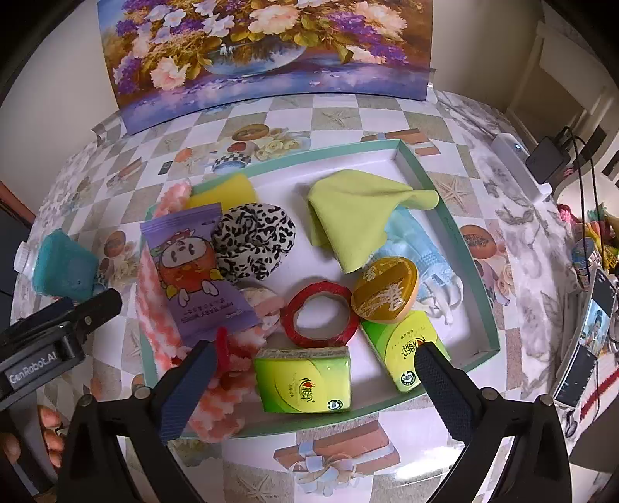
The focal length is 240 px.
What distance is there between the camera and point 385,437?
0.501 ft

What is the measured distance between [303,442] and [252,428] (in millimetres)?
42

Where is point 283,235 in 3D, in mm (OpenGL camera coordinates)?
(-24, 29, -184)

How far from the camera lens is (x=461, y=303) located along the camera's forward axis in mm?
181

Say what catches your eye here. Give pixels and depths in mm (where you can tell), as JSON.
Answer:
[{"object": "checkered tablecloth", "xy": [341, 112], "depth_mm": 276}, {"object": "gold round tin", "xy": [385, 290], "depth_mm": 149}, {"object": "teal-rimmed tray", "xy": [445, 217], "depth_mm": 188}, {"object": "flower painting", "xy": [267, 50]}, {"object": "blue mask", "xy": [426, 255], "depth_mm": 165}, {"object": "leopard scrunchie", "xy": [253, 242], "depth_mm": 171}]

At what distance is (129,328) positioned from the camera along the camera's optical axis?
0.646 feet

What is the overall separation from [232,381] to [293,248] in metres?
0.123

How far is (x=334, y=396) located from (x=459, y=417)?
0.096m

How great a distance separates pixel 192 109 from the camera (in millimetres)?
314

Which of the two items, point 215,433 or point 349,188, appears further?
point 349,188

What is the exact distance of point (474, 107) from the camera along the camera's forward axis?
289 mm

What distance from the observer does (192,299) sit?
0.461ft

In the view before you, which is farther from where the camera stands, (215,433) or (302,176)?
(302,176)

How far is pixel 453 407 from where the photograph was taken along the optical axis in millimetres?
66

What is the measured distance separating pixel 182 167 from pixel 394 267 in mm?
296

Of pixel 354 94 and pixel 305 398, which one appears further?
pixel 354 94

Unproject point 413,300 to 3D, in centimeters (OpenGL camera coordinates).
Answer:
(6.3, -1.8, -13.9)

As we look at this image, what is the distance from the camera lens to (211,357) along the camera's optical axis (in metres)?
0.096
